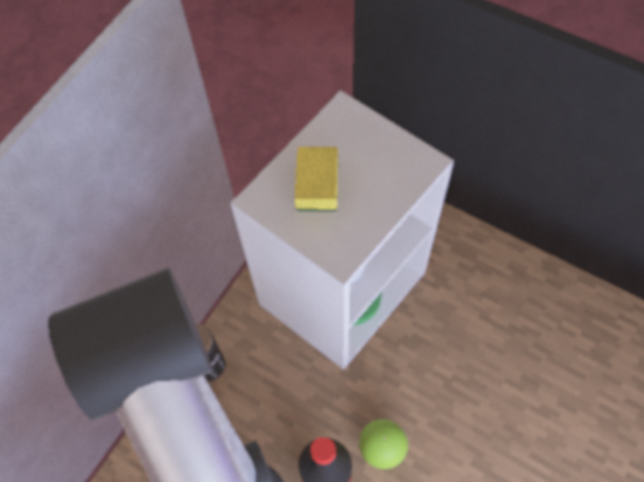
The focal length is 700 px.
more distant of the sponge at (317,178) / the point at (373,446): point at (373,446)
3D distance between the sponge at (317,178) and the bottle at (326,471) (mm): 388
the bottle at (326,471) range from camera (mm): 904
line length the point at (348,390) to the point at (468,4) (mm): 644
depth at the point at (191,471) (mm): 542
